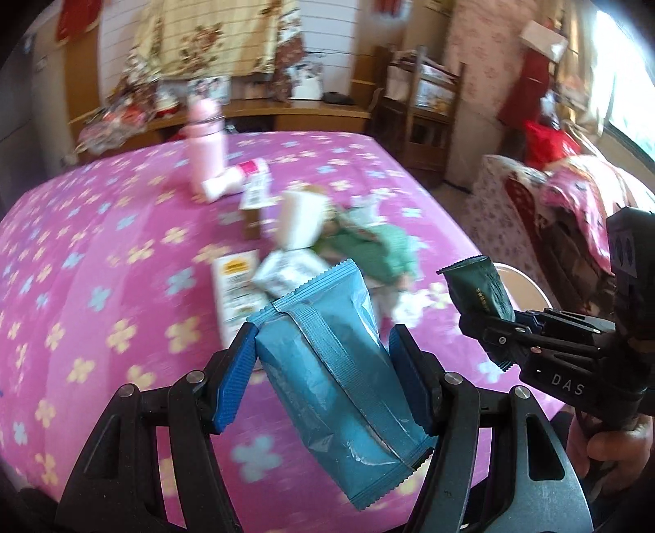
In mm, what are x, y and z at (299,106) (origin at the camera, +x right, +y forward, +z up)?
(-139, 1220, 913)

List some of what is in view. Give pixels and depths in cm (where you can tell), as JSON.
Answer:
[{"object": "pink bottle", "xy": [205, 135], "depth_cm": 32.7}, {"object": "pink flowered tablecloth", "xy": [102, 267]}, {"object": "green wrapper", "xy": [479, 291], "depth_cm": 14.9}, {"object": "light blue snack wrapper", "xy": [336, 369], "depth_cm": 10.7}, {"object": "white-and-pink tube", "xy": [238, 181], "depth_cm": 38.0}]

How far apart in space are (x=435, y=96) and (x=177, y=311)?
1.620 metres

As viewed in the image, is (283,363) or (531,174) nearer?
(283,363)

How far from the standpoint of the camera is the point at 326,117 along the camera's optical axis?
126.3cm

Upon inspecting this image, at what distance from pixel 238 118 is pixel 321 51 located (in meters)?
0.707

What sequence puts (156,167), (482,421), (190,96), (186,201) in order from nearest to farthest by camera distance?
(482,421) → (186,201) → (156,167) → (190,96)

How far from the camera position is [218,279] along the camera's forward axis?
22.9 centimetres

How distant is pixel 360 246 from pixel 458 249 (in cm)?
20.9

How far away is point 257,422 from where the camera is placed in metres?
0.175

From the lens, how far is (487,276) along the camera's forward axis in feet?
0.499

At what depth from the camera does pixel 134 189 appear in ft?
1.332

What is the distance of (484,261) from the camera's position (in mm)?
156

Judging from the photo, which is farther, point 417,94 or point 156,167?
point 417,94

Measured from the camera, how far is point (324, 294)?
5.32 inches

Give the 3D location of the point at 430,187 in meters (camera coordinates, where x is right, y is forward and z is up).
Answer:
(0.690, 1.490, 0.521)

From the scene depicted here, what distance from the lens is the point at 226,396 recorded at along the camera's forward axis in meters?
0.073

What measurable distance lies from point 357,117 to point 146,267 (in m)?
1.423
